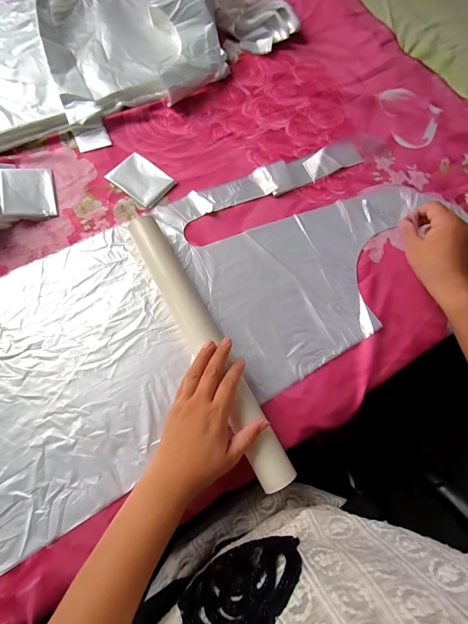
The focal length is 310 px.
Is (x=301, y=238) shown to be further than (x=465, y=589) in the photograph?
Yes

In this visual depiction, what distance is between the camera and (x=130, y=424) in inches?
14.07

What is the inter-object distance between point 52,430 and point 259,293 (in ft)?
0.980

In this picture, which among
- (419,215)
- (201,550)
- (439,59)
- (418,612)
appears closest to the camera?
(418,612)

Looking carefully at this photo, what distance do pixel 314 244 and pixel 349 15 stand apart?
0.505 meters

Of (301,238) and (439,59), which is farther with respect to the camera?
(439,59)

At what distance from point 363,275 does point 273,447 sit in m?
0.266

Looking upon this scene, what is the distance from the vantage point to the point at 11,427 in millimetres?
347

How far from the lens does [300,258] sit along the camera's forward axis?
0.443 metres

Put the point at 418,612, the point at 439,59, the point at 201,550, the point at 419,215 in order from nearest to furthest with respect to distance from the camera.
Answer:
the point at 418,612, the point at 201,550, the point at 419,215, the point at 439,59

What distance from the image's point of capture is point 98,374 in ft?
1.217

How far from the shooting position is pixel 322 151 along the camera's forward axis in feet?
1.600

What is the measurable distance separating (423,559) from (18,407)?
414mm

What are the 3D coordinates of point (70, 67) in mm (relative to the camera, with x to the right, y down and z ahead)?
(-261, -391, 489)

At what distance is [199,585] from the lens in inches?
9.85

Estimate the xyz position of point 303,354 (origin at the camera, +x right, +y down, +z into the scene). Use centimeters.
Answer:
(9.0, 5.5, 39.8)

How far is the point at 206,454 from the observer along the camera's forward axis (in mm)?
292

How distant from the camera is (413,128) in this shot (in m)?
0.526

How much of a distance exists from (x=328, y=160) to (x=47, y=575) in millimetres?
632

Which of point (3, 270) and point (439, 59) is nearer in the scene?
point (3, 270)

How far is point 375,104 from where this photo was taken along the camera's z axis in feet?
1.747

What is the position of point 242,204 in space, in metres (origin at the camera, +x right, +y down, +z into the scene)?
(0.012, -0.162, 0.461)

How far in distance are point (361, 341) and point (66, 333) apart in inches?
14.92
